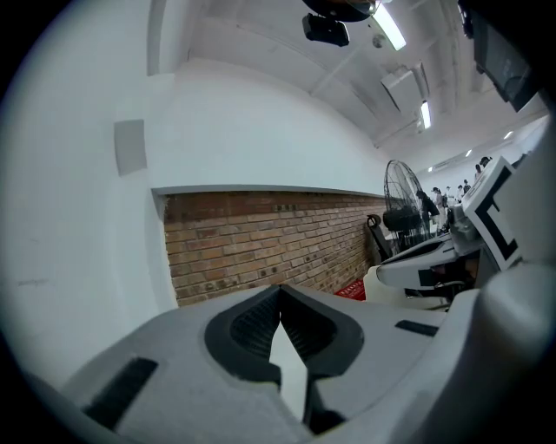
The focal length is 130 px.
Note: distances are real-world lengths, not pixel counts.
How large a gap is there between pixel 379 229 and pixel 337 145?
117.9cm

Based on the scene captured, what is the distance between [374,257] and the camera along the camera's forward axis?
147.1cm

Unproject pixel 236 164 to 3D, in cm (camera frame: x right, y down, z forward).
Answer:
(-23.8, -32.2, 70.7)

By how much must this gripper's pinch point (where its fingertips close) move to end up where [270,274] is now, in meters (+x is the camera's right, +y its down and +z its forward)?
(-0.054, 0.295, 0.685)

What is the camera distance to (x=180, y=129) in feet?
1.89

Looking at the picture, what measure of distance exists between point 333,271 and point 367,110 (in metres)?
3.42

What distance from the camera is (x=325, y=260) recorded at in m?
1.04

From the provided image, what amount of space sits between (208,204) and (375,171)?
107.01 inches

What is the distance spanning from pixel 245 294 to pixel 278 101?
1688 mm

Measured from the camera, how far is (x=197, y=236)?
2.148 feet

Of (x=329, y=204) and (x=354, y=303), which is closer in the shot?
(x=354, y=303)

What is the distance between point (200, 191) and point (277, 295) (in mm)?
731

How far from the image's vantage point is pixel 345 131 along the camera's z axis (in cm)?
181.6

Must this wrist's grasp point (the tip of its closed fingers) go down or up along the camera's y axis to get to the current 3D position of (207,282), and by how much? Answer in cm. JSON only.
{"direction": "down", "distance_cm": 28.4}

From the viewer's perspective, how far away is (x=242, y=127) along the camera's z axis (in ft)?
2.61

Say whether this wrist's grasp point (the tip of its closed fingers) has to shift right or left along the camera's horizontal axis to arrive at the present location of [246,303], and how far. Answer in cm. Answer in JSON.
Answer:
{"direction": "left", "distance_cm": 2.8}

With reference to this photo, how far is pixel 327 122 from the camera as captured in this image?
61.03 inches

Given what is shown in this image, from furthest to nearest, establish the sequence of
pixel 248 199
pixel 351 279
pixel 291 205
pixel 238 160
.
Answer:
pixel 351 279
pixel 291 205
pixel 248 199
pixel 238 160

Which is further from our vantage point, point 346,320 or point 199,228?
point 199,228

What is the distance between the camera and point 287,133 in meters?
1.01

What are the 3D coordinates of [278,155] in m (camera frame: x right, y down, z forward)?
(0.004, -0.461, 0.885)

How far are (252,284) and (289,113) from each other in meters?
1.58

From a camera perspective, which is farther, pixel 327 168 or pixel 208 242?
pixel 327 168

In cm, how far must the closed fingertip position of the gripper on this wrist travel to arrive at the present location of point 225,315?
6.3

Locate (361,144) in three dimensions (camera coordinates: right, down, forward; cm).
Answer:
(164.1, -148.1, 210.2)

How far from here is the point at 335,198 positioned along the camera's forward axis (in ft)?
4.37

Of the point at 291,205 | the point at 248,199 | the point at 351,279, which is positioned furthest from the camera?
the point at 351,279
